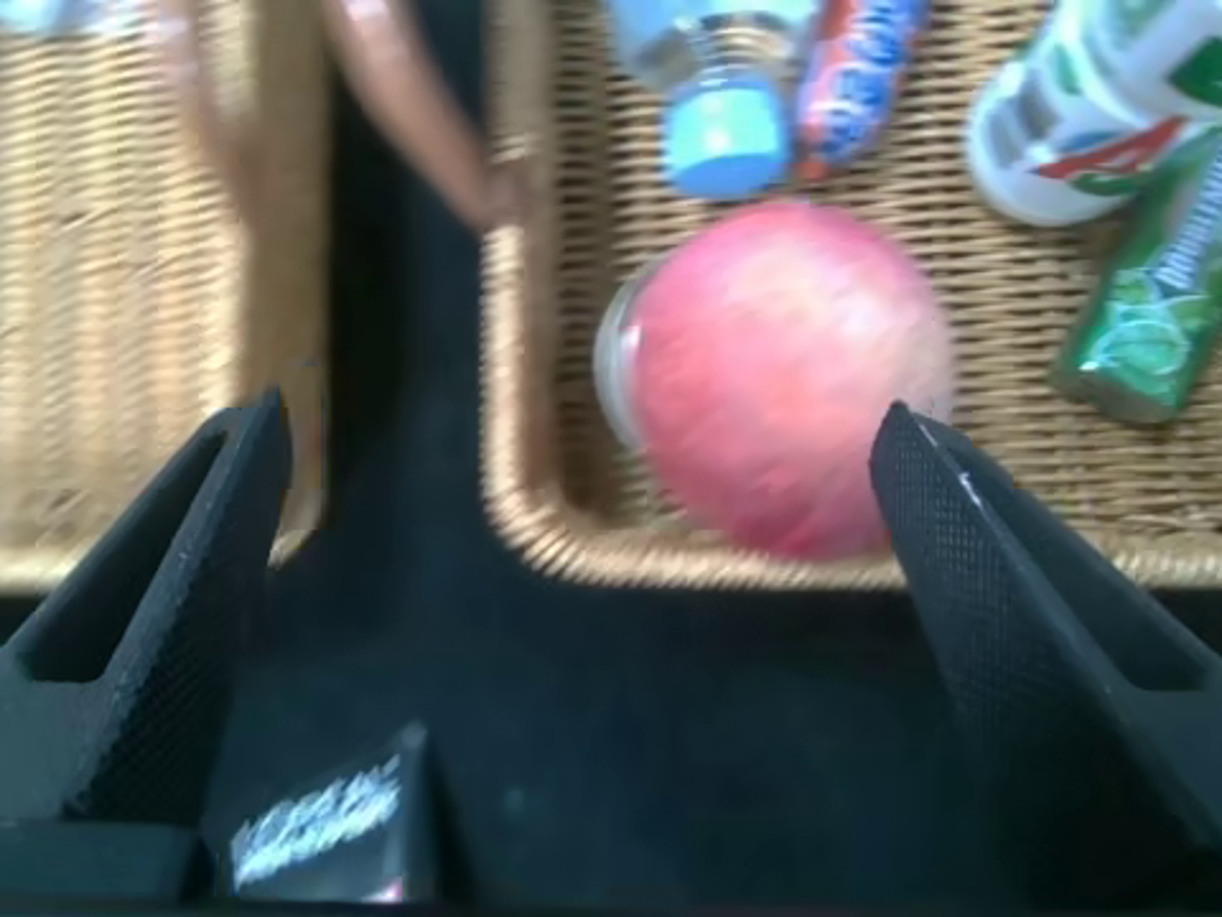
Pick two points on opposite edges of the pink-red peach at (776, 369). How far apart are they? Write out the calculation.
True size ≈ 6.9 cm
Edge pixels: (702, 527), (848, 216)
Apparent size = √((848 - 702)² + (527 - 216)²) = 344 px
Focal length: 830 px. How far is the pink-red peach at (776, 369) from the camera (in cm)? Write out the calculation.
Distance = focal length × true size / apparent size = 830 × 6.9 / 344 = 16.6 cm
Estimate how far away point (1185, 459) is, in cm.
23.3
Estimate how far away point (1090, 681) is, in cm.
7.9
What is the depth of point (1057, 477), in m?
0.236
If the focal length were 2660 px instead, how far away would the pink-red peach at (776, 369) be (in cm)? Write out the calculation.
Distance = focal length × true size / apparent size = 2660 × 6.9 / 344 = 53.4 cm
